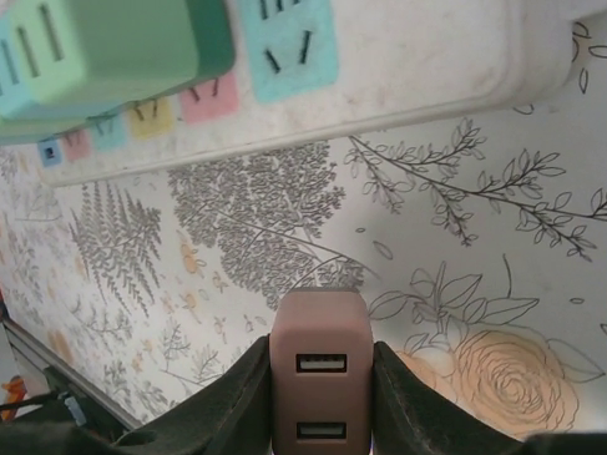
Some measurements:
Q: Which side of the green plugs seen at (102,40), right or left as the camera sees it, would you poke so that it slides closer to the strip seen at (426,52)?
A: left
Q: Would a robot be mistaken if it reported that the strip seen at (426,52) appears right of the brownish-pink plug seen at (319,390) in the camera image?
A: no
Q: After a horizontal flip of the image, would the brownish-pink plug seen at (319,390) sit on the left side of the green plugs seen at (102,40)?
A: yes
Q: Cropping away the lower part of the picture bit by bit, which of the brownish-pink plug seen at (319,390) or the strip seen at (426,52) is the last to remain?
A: the strip
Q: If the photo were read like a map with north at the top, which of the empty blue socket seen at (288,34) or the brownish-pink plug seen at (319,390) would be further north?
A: the empty blue socket
